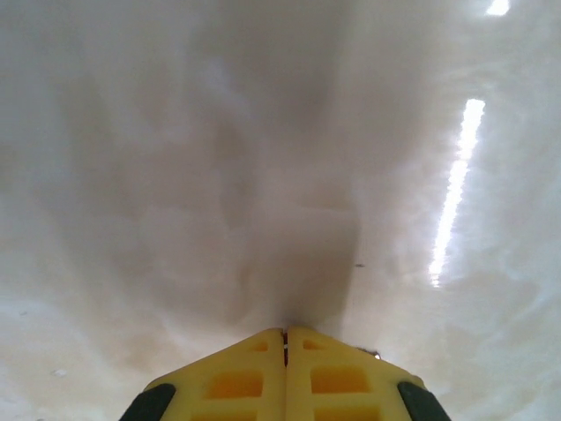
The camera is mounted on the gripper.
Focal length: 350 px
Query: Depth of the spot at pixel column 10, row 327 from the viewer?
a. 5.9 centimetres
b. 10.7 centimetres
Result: b. 10.7 centimetres
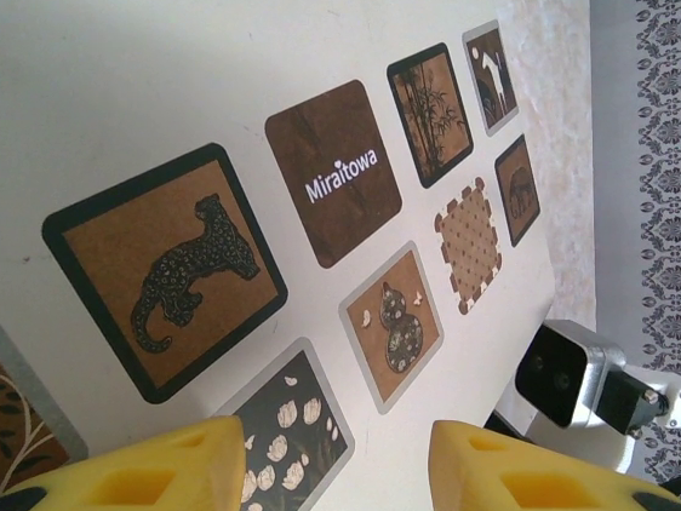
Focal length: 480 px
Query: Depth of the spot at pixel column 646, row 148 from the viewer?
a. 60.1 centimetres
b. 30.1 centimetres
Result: a. 60.1 centimetres
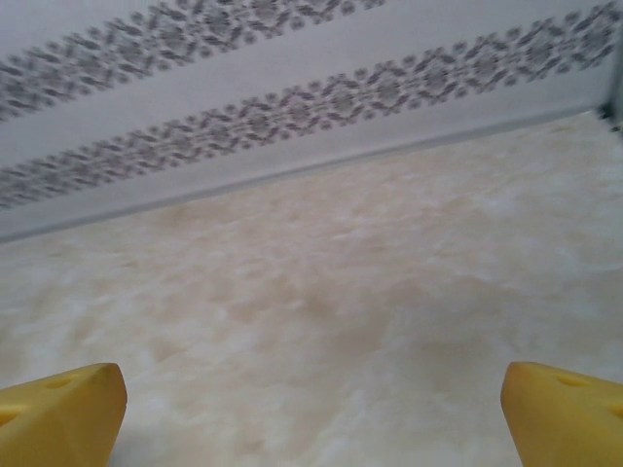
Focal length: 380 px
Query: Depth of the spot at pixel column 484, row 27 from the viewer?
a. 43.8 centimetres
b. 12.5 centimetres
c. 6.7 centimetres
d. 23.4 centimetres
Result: a. 43.8 centimetres
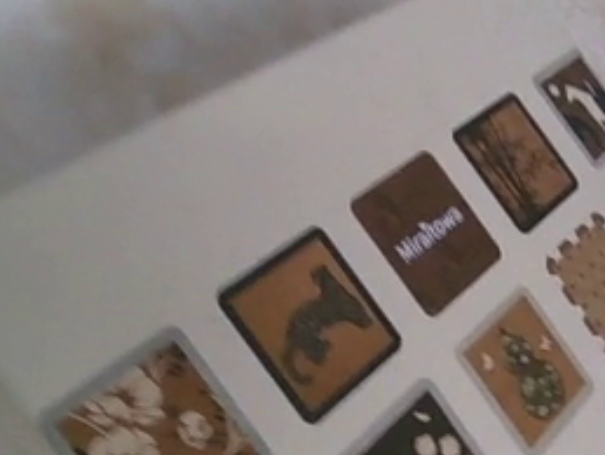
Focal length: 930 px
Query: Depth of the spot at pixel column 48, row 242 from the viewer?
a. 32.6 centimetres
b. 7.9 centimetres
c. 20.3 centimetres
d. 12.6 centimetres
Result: c. 20.3 centimetres
